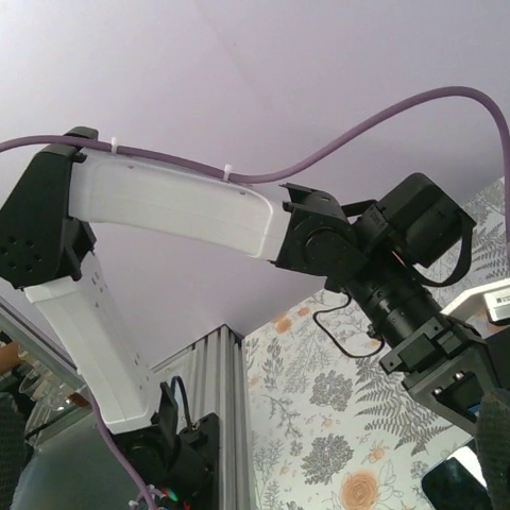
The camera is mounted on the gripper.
1. What is the two-direction offset between the gripper axis and the phone seen at (453, 483)?
Slide 7 inches to the right and 11 inches down.
2. how far do the fingers have to go forward to get to the phone seen at (453, 483)
Around 8 inches to go.
